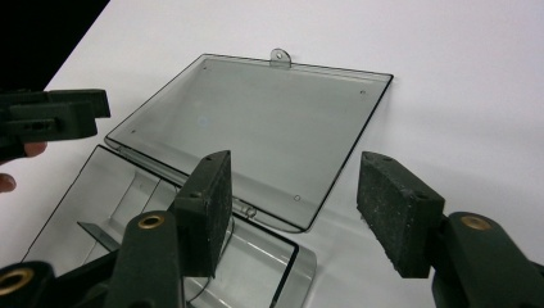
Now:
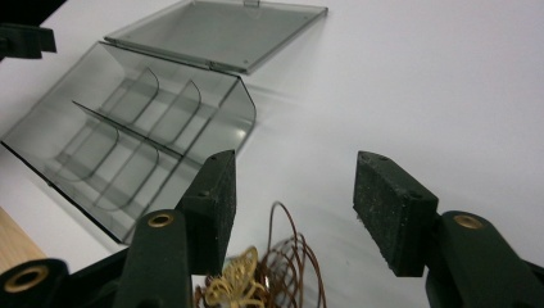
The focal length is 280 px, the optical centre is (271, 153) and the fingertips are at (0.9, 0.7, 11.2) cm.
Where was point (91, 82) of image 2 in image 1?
[95, 196]
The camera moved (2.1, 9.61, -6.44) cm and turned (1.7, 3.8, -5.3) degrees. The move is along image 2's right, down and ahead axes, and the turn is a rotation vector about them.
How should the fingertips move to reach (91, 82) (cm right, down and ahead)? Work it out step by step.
Same point in image 1: (95, 196)
Lens distortion: small
Without the rotation = (95, 196) rotated by (-1.7, -3.8, 5.3) degrees = (63, 189)
Disparity in y = 189 - 82 = 107 px
Pixels from centre = 189 - 153 = 36 px
Depth = (focal length * move down - pixels from centre * move ahead) / disparity = (280 * 9.61 - 36 * (-6.44)) / 107 = (2690.8 - (-231.84)) / 107 = 2922.64 / 107 = 27.3 cm
Right of the camera: about -17.7 cm
Down from the camera: about -7.0 cm
From the fingertips = (right, down, depth) - fingertips = (-17.7, -7.0, 27.3) - (0.9, 0.7, 11.2) = (-18.6, -7.7, 16.1) cm
Between the fingers? no
